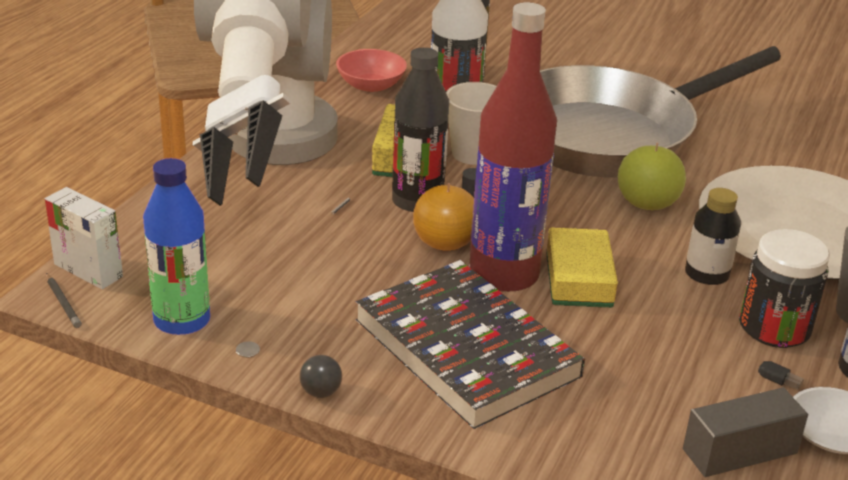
How far is the bottle seen at column 714, row 238 from where the picture was taken, in meters? Tell me briefly. -> Looks like 1.29 m.
Which one's further back, the pan seen at column 627, row 111 or the point at column 473, row 193? Tell me briefly. -> The pan seen at column 627, row 111 is the more distant one.
which of the pencil seen at column 63, row 301 and the point at column 843, row 28 does the camera see from farther away
Tell me briefly. -> The point at column 843, row 28 sits farther back.
